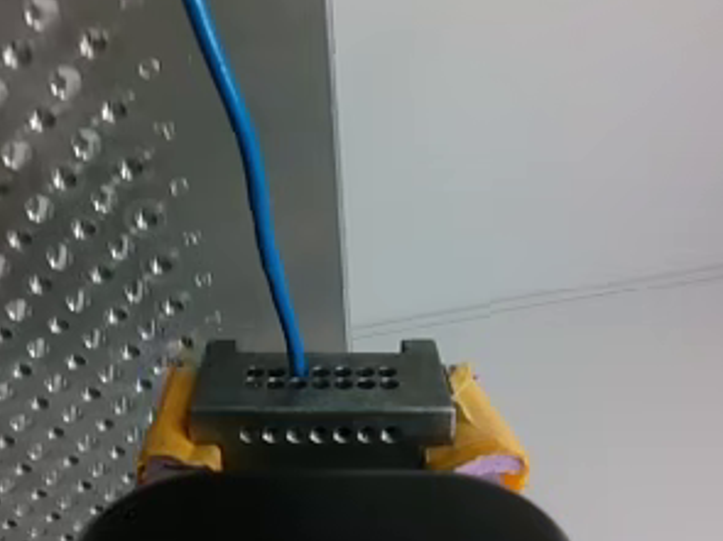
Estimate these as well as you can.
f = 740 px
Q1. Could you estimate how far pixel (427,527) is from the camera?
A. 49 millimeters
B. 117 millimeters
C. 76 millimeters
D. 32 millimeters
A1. C.

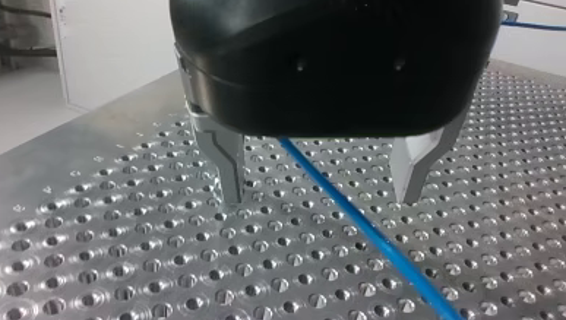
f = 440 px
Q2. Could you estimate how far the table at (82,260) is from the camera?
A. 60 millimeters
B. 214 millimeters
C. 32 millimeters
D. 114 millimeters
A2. B.

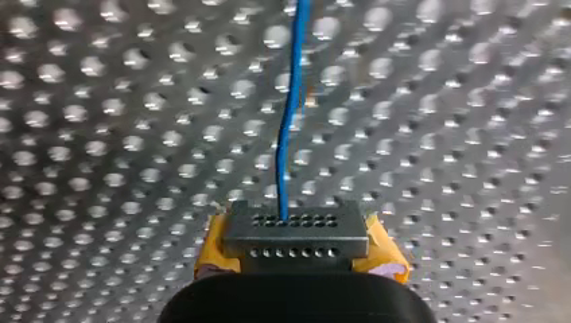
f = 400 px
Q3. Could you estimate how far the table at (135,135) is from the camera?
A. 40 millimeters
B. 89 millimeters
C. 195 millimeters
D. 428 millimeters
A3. C.

